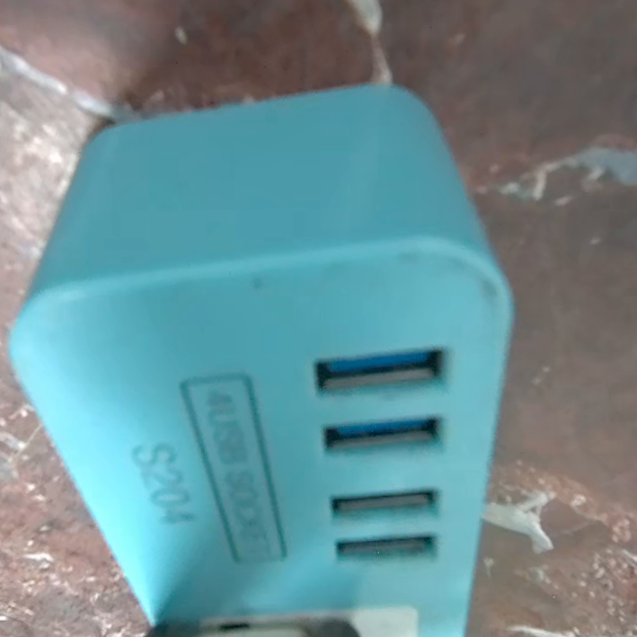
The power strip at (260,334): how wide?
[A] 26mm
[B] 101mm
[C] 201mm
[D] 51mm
D
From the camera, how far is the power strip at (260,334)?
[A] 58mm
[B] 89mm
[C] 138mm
A
